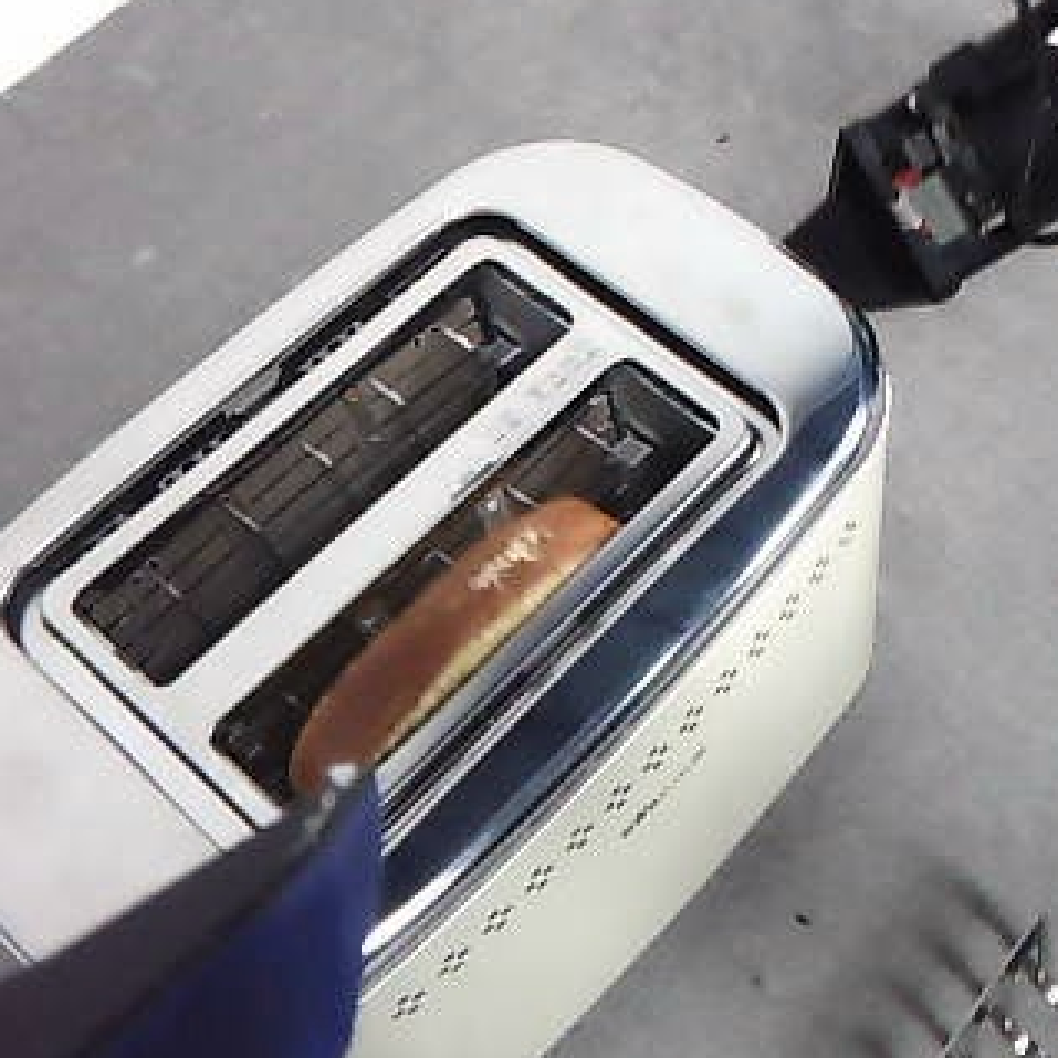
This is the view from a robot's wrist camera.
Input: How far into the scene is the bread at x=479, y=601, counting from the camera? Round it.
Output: 0.36 m
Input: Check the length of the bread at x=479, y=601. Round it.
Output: 0.10 m
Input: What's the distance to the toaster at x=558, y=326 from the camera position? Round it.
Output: 0.41 m
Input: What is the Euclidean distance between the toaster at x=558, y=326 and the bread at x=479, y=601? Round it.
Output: 0.09 m
